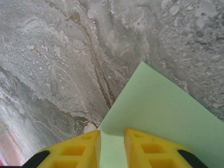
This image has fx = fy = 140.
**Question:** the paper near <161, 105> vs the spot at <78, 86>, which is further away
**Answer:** Looks like the spot at <78, 86>.

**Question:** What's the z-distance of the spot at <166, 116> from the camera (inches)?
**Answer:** That's 2.9in.

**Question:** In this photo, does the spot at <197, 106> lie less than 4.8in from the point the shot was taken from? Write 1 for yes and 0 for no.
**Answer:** 1

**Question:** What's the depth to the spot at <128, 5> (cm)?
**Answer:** It's roughly 7.4cm from the lens.

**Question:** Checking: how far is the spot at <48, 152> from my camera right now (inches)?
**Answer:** Approximately 2.5in.

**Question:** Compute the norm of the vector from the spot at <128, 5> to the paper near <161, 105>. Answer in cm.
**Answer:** They're about 5.7cm apart.

